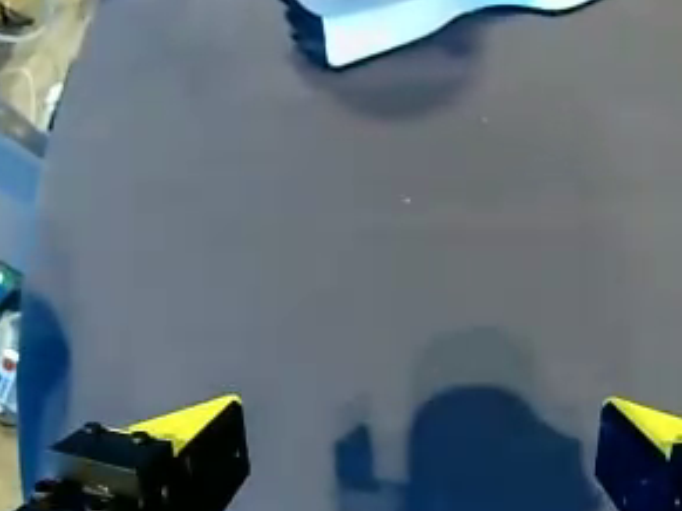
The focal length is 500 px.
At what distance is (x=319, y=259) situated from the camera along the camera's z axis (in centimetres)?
27.8

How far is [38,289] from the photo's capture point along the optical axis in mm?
336

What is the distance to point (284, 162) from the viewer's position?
0.982ft

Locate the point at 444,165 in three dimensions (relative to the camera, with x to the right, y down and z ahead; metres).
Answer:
(0.058, -0.051, 0.271)

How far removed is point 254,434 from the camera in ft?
0.870

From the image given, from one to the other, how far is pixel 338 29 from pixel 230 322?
18.7 centimetres

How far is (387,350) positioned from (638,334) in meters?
0.134

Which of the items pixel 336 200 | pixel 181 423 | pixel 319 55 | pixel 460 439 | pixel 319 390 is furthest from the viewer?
pixel 319 55

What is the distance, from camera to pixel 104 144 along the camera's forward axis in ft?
1.146

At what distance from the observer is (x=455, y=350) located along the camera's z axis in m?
0.247

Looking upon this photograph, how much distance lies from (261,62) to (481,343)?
0.776 feet

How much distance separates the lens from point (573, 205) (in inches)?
9.68

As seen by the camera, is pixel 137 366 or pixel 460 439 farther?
pixel 137 366

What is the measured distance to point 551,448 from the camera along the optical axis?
22.1cm

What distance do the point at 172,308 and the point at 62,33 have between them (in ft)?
6.336

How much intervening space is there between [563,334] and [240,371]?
179 mm

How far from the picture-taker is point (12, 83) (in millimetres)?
1671

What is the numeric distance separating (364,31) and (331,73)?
3.7 cm

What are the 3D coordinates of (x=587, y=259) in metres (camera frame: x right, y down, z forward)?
(0.129, 0.003, 0.238)

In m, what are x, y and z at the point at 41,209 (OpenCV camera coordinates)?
(-0.252, -0.033, 0.354)

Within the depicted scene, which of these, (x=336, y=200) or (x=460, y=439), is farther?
(x=336, y=200)

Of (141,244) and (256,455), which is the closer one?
(256,455)

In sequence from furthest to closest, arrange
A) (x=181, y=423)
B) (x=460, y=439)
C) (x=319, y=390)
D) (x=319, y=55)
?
(x=319, y=55)
(x=319, y=390)
(x=460, y=439)
(x=181, y=423)
